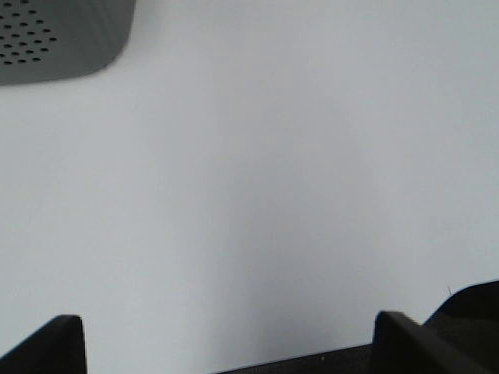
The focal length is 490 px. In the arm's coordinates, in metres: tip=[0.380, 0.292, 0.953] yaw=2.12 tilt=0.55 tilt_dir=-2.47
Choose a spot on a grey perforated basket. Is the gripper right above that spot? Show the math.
Grey perforated basket: pixel (10, 41)
Spot straight below the gripper: (242, 322)
Offset right in the picture ≈ -0.151 m
Offset up in the picture ≈ 0.177 m
Picture right, in the arm's axes = (cos(yaw), sin(yaw)) = (cos(2.12), sin(2.12)) = (-0.522, 0.853)
Picture up, in the arm's axes = (-sin(yaw), cos(yaw)) = (-0.853, -0.522)
Move = offset right × picture right + offset up × picture up = -0.151 × (-0.522, 0.853) + 0.177 × (-0.853, -0.522) = (-0.072, -0.221) m
New position = tip + move = (0.380, 0.292) + (-0.072, -0.221) = (0.308, 0.071) m
Length of the move = √((-0.072)² + (-0.221)²) = 0.232 m
Lined up (within 0.02 m)? 0.232 ≥ 0.02, so no
